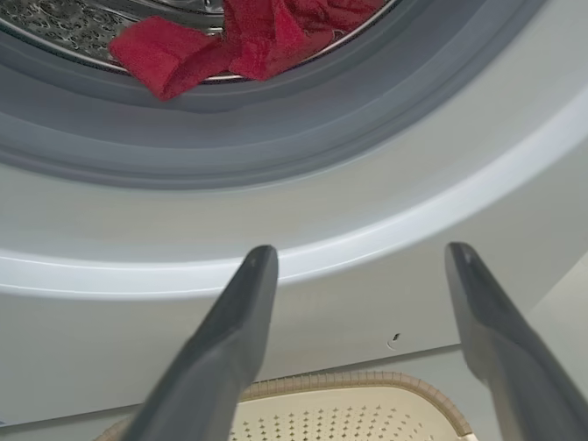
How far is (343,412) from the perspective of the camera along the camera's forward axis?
32.4 cm

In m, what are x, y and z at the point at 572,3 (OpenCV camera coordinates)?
(0.113, -0.088, 0.155)

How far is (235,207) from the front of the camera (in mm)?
233

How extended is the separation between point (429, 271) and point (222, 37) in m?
0.20

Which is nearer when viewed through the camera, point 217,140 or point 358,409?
point 217,140

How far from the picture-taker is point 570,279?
533 mm

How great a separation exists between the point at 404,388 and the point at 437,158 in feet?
0.53

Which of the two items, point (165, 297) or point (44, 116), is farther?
point (165, 297)

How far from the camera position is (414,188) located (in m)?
0.24

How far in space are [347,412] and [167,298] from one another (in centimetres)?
15.8

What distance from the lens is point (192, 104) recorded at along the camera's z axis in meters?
0.22

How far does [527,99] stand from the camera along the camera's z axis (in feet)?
0.63

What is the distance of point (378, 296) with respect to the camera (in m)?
0.31

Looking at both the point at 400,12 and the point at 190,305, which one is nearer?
the point at 400,12

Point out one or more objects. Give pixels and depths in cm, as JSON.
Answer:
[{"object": "big white front-loading washing machine", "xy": [408, 162], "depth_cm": 22.2}, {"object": "bright red fabric garment", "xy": [250, 27], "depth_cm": 23.0}]

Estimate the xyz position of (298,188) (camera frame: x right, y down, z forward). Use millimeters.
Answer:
(2, -17, 228)

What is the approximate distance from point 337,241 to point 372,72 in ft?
0.36

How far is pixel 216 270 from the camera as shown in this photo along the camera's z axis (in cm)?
26.8
